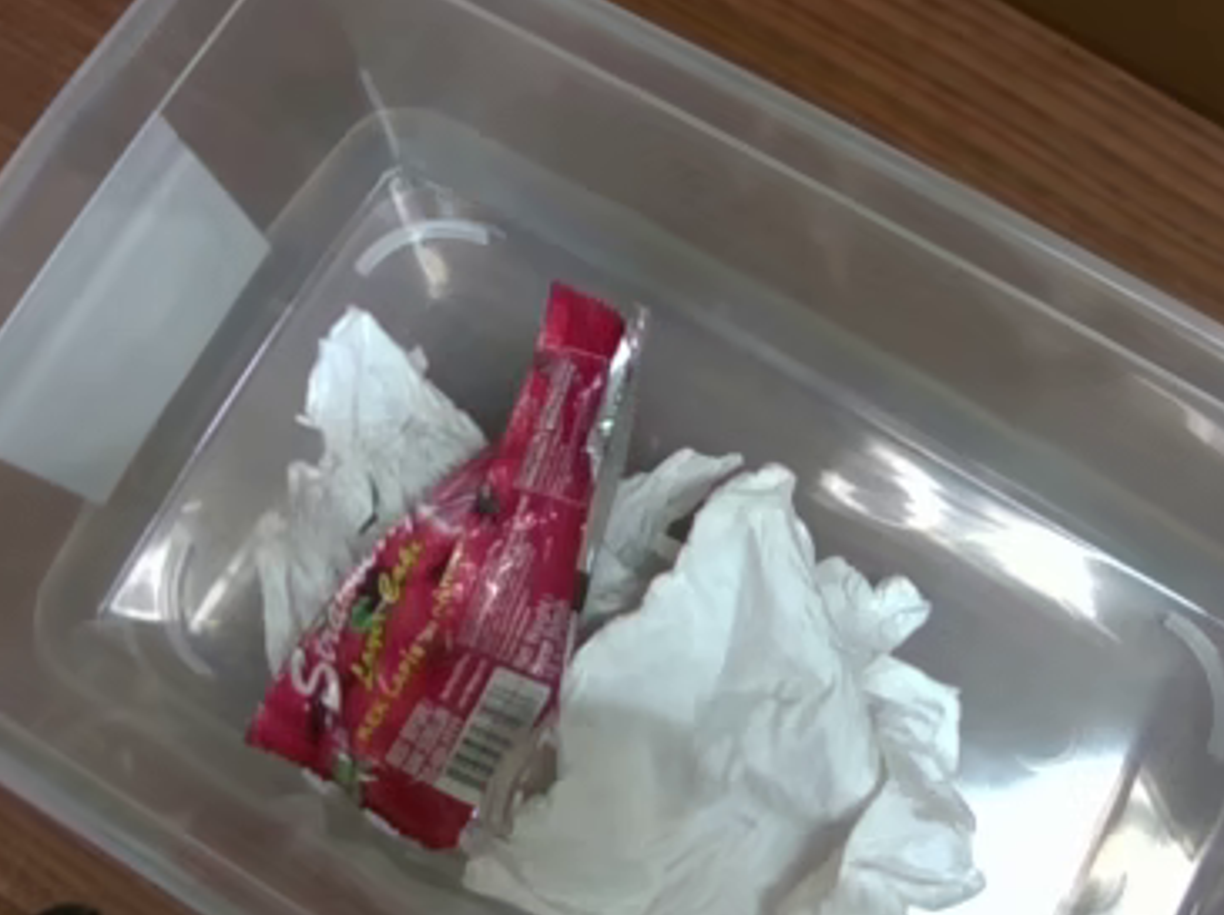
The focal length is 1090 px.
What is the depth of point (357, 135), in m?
0.299
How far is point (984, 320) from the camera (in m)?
0.249
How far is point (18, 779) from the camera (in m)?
0.195
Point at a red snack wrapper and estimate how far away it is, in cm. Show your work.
Position in the image: (414, 695)
Edges: (353, 791), (623, 371)
Span in pixels = √((623 - 353)² + (791 - 371)²) = 499 px
Physical span ≈ 12.0 cm
Depth = focal length · physical span / span in pixels = 1090 · 12.0 / 499 = 26.2 cm
